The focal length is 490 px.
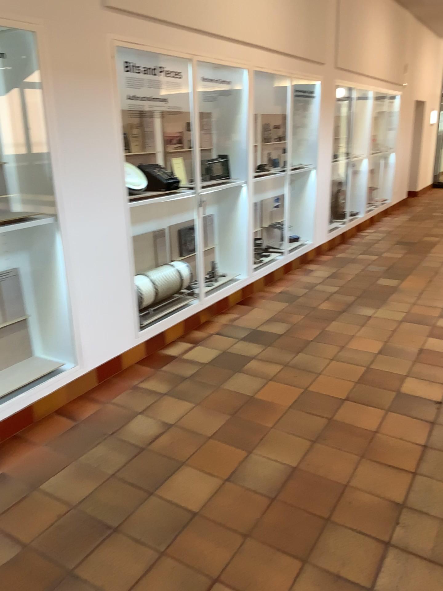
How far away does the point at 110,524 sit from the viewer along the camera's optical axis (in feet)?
6.91

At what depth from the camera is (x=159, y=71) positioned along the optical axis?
4012 millimetres

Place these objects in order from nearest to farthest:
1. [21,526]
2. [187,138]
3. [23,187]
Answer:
[21,526], [23,187], [187,138]

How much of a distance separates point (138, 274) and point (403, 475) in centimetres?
236

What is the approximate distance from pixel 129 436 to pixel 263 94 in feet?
11.7

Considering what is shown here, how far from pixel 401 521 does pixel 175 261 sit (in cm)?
288

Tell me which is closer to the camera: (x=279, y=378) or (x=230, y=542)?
(x=230, y=542)

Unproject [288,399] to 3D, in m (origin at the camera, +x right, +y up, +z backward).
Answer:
(0.42, -0.68, -3.04)

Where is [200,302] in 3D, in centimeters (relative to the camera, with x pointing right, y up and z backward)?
(-18, -12, -440)

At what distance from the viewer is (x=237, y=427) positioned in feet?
9.11

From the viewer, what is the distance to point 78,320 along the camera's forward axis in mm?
3105

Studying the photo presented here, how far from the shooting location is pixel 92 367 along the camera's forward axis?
326 centimetres

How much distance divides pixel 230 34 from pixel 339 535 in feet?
12.1

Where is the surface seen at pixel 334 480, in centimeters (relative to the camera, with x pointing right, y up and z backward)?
(54, -91, -233)

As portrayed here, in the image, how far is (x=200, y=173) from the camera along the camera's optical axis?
448 cm

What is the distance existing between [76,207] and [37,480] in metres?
1.53

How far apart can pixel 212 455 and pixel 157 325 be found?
150 centimetres

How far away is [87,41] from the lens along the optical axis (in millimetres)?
2846

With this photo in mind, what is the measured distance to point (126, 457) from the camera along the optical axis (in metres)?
2.54

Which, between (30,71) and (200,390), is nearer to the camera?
(30,71)

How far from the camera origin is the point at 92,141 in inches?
118

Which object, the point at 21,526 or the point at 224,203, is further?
the point at 224,203

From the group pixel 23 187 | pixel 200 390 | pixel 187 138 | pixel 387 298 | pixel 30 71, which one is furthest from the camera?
pixel 387 298
